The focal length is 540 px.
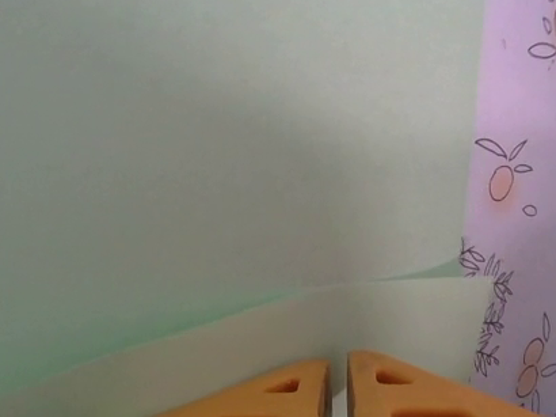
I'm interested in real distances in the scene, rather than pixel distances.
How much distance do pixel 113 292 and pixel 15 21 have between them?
35 mm

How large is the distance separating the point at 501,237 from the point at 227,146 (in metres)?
0.072

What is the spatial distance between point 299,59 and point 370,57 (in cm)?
1.4

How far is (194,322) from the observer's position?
0.080 meters

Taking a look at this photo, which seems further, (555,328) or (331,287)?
(555,328)

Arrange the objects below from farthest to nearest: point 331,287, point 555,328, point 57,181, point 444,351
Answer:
1. point 555,328
2. point 444,351
3. point 331,287
4. point 57,181

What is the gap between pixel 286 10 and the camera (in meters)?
0.076

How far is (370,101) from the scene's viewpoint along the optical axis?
3.47 inches

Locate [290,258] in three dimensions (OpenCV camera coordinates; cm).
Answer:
(0.2, 0.8, 8.7)

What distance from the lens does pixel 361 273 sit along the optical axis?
96mm

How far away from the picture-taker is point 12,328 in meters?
0.067

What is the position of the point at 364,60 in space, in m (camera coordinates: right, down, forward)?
(0.014, -0.024, 0.086)

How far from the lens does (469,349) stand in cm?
11.8

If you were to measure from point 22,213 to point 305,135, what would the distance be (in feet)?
0.133

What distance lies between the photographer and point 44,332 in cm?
6.9

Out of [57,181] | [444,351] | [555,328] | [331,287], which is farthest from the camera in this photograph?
[555,328]

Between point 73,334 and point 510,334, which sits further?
point 510,334

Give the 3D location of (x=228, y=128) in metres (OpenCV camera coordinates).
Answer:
(-0.007, -0.011, 0.076)

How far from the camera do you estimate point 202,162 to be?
75 millimetres

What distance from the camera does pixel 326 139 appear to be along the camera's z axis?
0.280ft

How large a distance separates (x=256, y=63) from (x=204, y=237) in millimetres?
26

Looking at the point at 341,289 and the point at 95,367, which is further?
the point at 341,289
